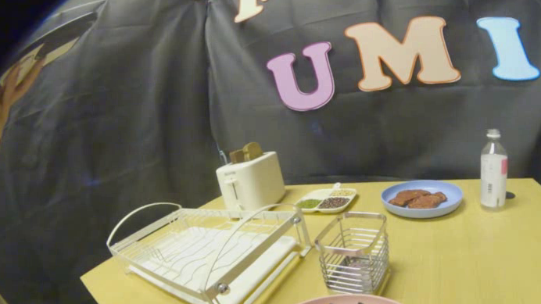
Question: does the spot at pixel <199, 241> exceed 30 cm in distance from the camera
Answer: Yes

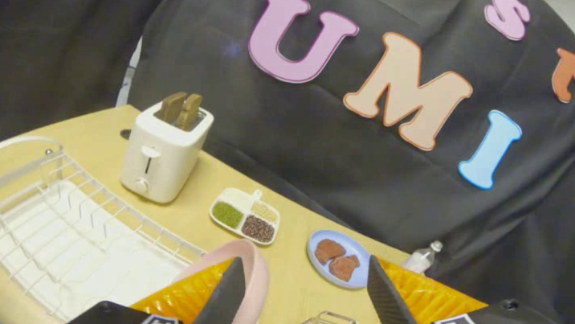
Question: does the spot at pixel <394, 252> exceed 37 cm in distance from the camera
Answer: Yes

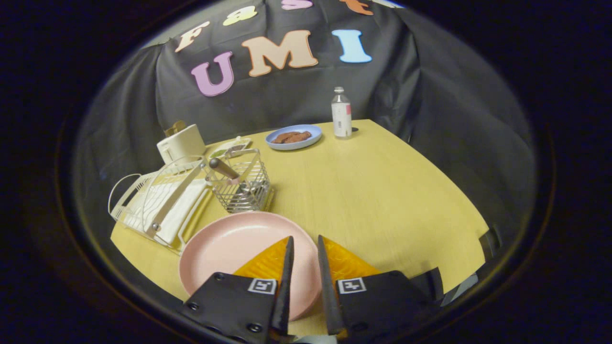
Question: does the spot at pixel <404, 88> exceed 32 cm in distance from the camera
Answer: Yes

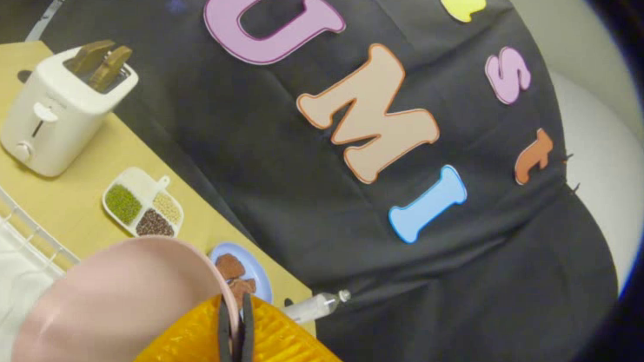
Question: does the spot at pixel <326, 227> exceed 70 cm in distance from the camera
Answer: Yes

